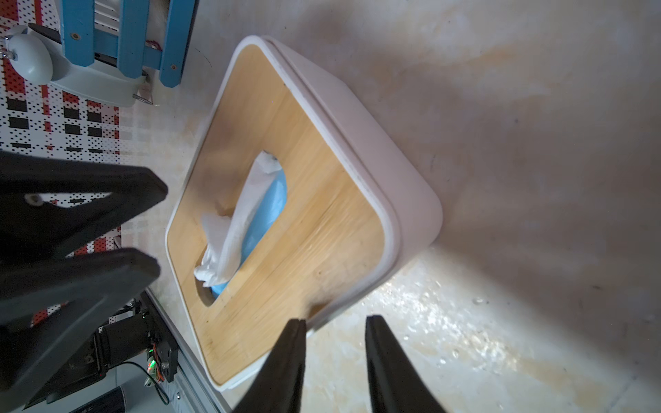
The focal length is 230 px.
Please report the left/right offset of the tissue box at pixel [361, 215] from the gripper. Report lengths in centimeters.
1.0 cm to the right
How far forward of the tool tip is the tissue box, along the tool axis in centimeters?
1.0 cm
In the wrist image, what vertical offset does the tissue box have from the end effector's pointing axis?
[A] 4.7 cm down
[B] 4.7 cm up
B
